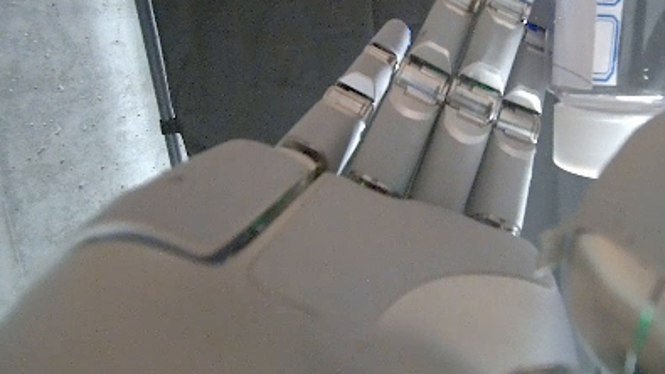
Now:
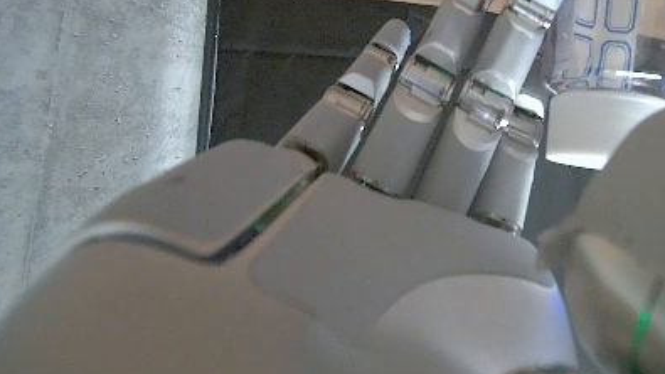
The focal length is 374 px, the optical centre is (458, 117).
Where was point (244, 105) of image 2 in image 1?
[197, 48]
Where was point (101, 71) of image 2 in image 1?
[21, 37]
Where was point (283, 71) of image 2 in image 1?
[231, 6]
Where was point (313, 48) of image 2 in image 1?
out of view
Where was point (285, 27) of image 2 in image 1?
out of view
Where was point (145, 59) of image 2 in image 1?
[68, 15]
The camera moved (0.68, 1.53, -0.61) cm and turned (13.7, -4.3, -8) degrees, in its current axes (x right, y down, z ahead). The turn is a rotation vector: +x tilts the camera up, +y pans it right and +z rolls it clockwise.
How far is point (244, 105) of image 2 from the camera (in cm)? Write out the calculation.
In image 1: (197, 48)
Lens distortion: small
With the camera's turn undone = (197, 48) rotated by (-13.7, 4.3, 8) degrees = (248, 108)
Parallax in x = 248 - 244 = 4 px, too small to triangulate
Estimated depth ≈ 69.1 cm
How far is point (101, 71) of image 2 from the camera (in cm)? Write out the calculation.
In image 1: (21, 37)
Lens distortion: small
With the camera's turn undone = (21, 37) rotated by (-13.7, 4.3, 8) degrees = (104, 79)
Parallax in y = 79 - 71 = 8 px, too small to triangulate
Estimated depth ≈ 56.6 cm
